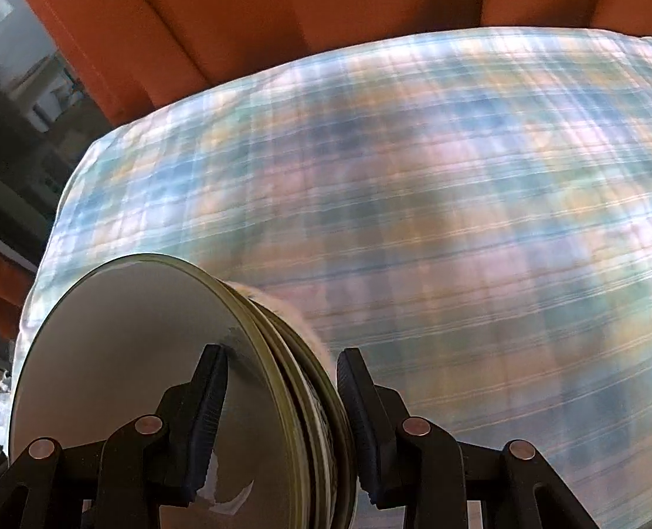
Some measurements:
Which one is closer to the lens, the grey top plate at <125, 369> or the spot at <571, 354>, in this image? The grey top plate at <125, 369>.
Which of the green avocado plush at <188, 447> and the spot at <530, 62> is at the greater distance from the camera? No green avocado plush in view.
